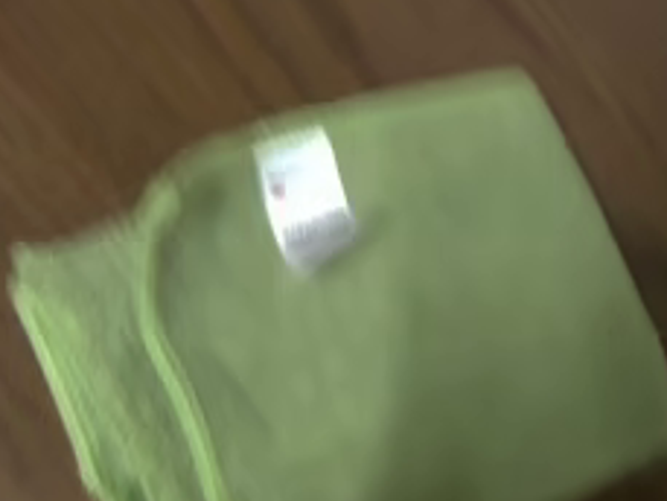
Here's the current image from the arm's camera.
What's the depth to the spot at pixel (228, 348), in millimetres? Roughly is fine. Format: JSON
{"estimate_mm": 232}

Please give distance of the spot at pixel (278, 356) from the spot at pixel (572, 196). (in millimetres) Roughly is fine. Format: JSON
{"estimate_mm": 93}

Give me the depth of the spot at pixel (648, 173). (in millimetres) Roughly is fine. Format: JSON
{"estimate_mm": 316}

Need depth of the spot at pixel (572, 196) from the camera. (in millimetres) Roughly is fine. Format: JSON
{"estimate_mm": 262}

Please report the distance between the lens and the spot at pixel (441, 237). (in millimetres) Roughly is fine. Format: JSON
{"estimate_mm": 249}

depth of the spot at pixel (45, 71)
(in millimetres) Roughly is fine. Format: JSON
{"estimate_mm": 286}

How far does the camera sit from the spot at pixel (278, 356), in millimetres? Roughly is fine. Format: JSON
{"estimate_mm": 235}

